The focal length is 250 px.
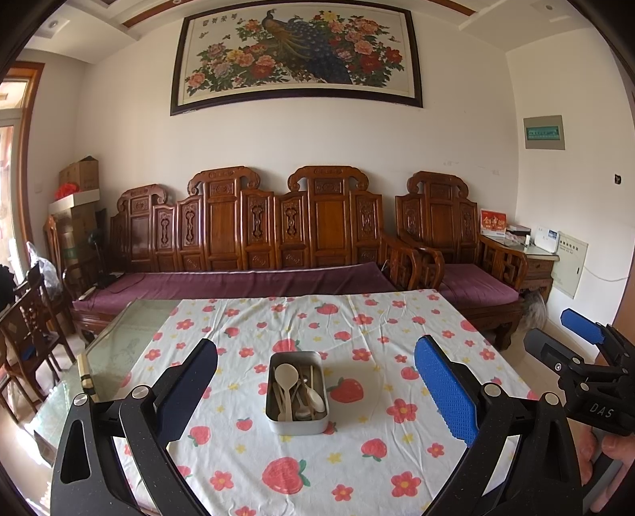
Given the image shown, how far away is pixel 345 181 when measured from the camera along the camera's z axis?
5.009 feet

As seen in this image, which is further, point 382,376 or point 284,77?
point 284,77

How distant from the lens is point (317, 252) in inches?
61.64

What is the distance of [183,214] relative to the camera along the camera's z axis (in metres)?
1.508

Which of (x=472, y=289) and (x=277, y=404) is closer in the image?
(x=277, y=404)

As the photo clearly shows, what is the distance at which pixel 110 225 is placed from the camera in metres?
1.454

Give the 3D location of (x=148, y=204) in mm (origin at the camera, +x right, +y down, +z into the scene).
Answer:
(-1241, -413, 1472)

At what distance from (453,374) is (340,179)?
155.7 centimetres

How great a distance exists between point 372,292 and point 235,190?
105.5 centimetres

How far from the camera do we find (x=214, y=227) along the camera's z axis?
1525mm

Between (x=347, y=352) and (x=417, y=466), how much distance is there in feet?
1.222

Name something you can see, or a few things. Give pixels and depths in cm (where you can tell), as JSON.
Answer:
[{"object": "strawberry-print cloth", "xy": [357, 450], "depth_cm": 35.0}, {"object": "small box", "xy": [85, 376]}, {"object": "carved wooden sofa", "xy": [252, 246], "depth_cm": 154.1}, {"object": "armchair", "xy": [456, 254], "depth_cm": 159.2}, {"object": "pale spoon", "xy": [285, 376], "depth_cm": 51.1}, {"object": "grey metal tin", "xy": [297, 421]}]

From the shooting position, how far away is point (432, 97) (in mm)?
1391

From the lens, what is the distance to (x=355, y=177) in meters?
1.525

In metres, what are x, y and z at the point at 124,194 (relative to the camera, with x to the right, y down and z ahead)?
(-1.494, -0.514, 1.440)

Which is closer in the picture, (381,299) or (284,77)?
(381,299)

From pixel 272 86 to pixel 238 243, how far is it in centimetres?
108.7

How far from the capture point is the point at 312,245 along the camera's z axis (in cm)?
156.0
